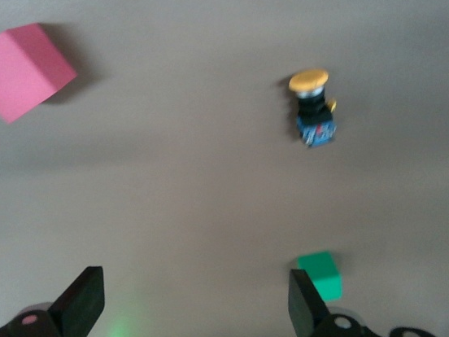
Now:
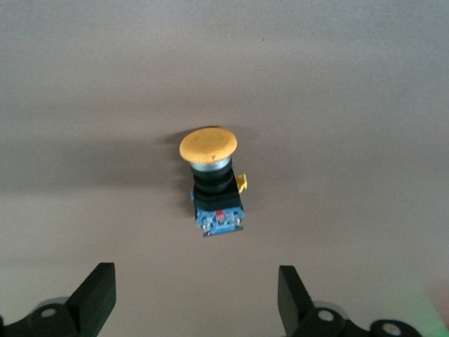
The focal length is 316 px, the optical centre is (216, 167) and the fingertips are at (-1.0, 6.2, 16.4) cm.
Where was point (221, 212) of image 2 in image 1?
[319, 128]
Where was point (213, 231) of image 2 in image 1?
[314, 143]
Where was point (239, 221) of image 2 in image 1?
[332, 134]
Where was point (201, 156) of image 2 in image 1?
[304, 85]
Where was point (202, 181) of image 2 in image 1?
[305, 106]
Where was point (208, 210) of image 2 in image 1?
[310, 127]
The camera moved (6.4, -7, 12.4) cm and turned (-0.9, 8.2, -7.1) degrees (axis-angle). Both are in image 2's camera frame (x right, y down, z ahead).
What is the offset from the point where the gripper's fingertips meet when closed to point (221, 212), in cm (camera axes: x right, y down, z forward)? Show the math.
In image 1: (319, 128)
Lens distortion: small
Corrected for the turn = (319, 128) rotated by (0.9, -8.2, 7.1) degrees = (275, 134)
Shift in y = 134 − 212 = -78 px
Pixels from centre = 134 − 167 = -33 px
Depth = (focal length × move down − pixels from centre × move ahead) / shift = (316 × (-7) − (-33) × 12.4) / (-78) = (-2212 − (-409.2)) / (-78) = -1802.8 / (-78) = 23.1 cm
Right of the camera = (x − centre x) × depth / focal length = (221 − 216) × 23.1 / 316 = 0.4 cm
Down from the camera = (y − centre y) × depth / focal length = (212 − 167) × 23.1 / 316 = 3.3 cm
Offset = (right, down, depth) − fingertips = (0.4, 3.3, 23.1) − (-1.0, 6.2, 16.4) = (1.4, -2.9, 6.7) cm
Between the fingers? no
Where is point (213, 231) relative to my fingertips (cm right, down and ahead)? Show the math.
In image 1: (314, 143)
Lens distortion: small
Corrected for the turn = (314, 143) rotated by (0.9, -8.2, 7.1) degrees = (269, 148)
Shift in y = 148 − 231 = -83 px
Pixels from centre = 148 − 167 = -19 px
Depth = (focal length × move down − pixels from centre × move ahead) / shift = (316 × (-7) − (-19) × 12.4) / (-83) = (-2212 − (-235.6)) / (-83) = -1976.4 / (-83) = 23.8 cm
Right of the camera = (x − centre x) × depth / focal length = (213 − 216) × 23.8 / 316 = -0.2 cm
Down from the camera = (y − centre y) × depth / focal length = (231 − 167) × 23.8 / 316 = 4.8 cm
Offset = (right, down, depth) − fingertips = (-0.2, 4.8, 23.8) − (-1.0, 6.2, 16.4) = (0.8, -1.4, 7.4) cm
Between the fingers? no
